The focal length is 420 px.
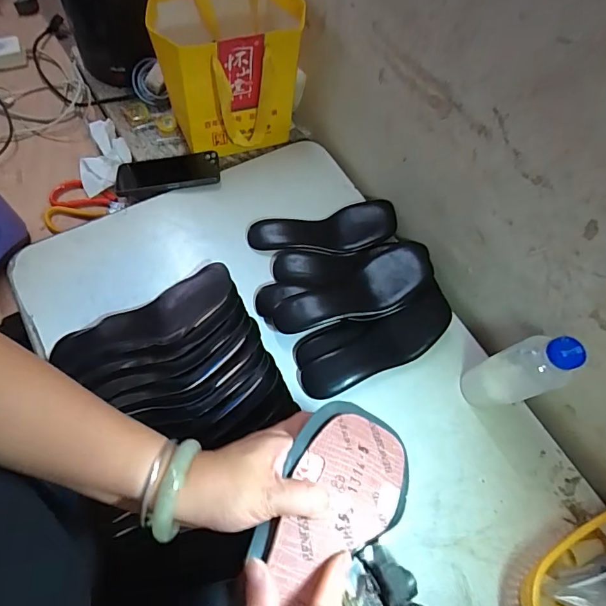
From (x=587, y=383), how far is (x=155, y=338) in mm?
503

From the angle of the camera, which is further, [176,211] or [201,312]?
[176,211]

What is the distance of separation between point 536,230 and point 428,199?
167 mm

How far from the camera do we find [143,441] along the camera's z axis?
0.972ft

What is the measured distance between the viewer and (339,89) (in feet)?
2.149

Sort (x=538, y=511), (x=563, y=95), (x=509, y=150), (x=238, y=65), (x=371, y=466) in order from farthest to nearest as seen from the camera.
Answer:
(x=238, y=65)
(x=538, y=511)
(x=509, y=150)
(x=563, y=95)
(x=371, y=466)

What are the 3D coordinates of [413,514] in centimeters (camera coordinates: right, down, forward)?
(12.7, 24.5, 49.3)

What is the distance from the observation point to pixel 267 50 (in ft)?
1.870

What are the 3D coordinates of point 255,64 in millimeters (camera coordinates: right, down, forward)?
(-67, -335, 585)

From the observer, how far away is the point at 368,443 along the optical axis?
0.353 meters

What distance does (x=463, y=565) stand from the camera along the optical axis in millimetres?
476

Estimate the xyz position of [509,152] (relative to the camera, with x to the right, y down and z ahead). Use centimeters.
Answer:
(21.7, -15.9, 45.2)

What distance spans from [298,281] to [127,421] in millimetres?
328

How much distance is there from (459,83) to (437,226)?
0.196 meters

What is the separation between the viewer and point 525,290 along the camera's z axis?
0.505 m

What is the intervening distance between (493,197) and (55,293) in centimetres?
56.9

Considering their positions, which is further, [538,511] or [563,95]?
[538,511]

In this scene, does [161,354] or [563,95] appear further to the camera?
[161,354]

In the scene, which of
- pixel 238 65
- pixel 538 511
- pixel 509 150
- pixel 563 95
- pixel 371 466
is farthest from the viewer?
pixel 238 65

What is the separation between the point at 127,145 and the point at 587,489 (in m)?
0.827

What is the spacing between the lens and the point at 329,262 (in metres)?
0.602

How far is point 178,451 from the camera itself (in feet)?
1.006

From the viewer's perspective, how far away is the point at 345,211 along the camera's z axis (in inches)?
25.48
